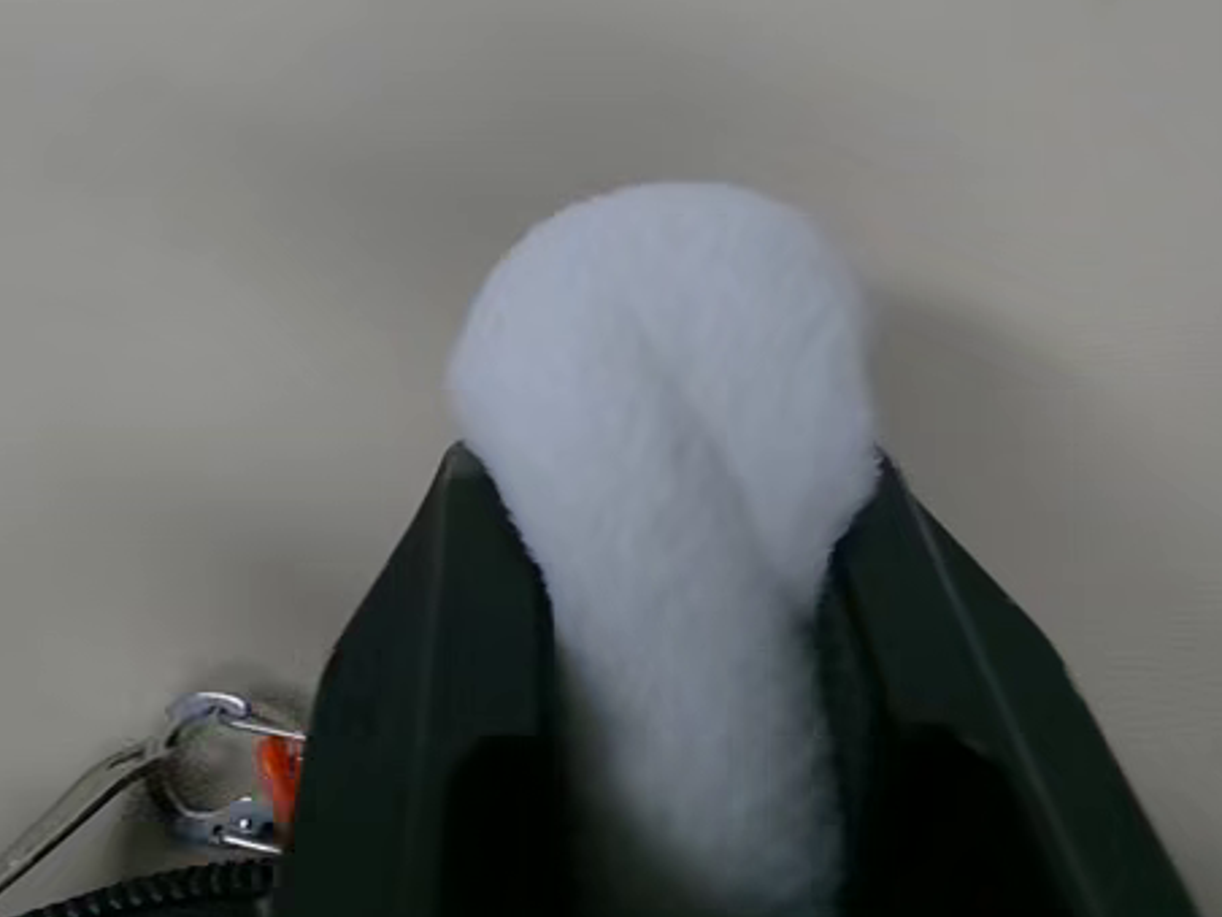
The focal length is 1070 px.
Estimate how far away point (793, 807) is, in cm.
6.1
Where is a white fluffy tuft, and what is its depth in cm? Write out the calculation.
Pixel: (663, 350)
Opposite edges: (639, 187), (715, 910)
Span in the image = √((715 - 639)² + (910 - 187)²) = 727 px
Real span ≈ 4.7 cm
Distance = focal length × real span / span in the image = 1070 × 4.7 / 727 = 6.9 cm
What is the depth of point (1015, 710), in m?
0.057
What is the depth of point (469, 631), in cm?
6.1
